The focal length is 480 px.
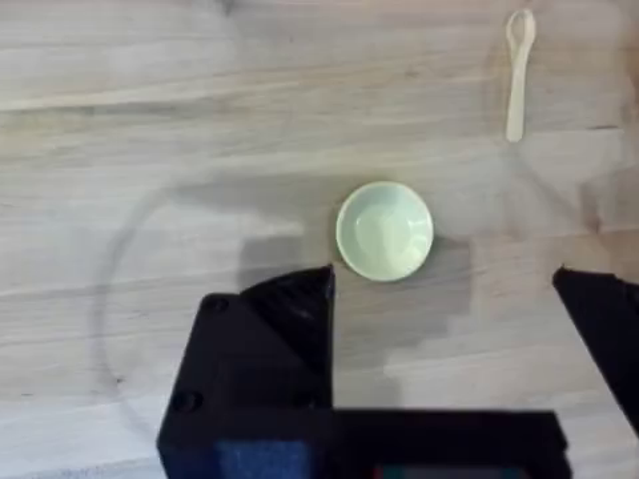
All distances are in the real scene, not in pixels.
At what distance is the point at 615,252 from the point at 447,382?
0.620 ft

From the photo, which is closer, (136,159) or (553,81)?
(136,159)

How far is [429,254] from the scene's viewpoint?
40.5 centimetres

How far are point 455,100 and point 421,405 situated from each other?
0.848 feet

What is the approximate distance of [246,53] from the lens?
390 mm

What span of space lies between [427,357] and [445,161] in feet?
0.543

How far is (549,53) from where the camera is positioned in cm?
41.2

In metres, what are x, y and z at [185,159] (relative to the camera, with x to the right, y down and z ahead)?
(-0.105, -0.063, 0.387)

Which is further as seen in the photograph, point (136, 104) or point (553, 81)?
point (553, 81)

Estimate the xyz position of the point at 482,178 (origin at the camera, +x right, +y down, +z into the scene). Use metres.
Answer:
(0.139, -0.051, 0.408)

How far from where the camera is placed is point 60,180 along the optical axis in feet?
1.243

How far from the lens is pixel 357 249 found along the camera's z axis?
39.4cm

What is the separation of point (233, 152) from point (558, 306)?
0.306 meters

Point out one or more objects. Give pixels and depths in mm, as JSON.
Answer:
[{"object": "pale yellow-green dish", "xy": [385, 232], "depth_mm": 396}]

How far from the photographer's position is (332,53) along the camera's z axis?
39.5 centimetres

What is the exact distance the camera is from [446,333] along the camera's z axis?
406mm

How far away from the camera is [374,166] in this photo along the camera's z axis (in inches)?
15.74
